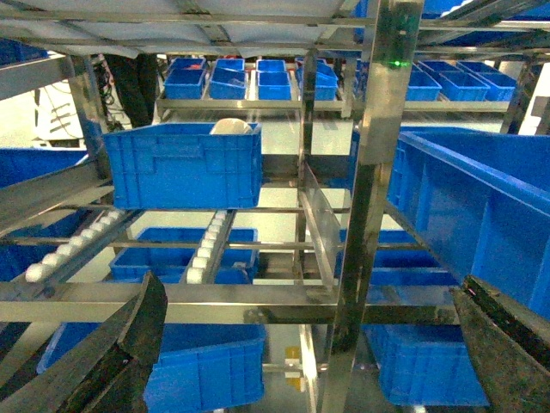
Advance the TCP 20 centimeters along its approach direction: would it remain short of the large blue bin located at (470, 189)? Yep.
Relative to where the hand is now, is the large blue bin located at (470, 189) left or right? Right, no doubt.
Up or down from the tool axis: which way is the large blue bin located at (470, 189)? It's down.
